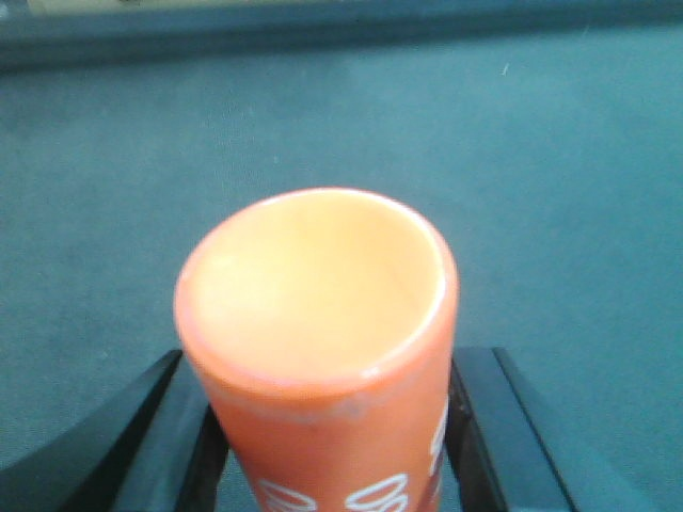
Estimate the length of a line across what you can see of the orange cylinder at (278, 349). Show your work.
Actual size ≈ 4.0 cm
Edges: (184, 349), (451, 349)
Size in pixels = 451 − 184 = 267 px
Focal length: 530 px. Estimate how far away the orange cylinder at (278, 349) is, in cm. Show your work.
Distance = focal length × actual size ÷ size in pixels = 530 × 4.0 ÷ 267 = 7.9 cm
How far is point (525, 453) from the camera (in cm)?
7.6
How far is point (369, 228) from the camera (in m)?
0.091
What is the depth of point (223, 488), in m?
0.352
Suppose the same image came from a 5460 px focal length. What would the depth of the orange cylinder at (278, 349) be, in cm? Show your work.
Distance = focal length × actual size ÷ size in pixels = 5460 × 4.0 ÷ 267 = 81.8 cm
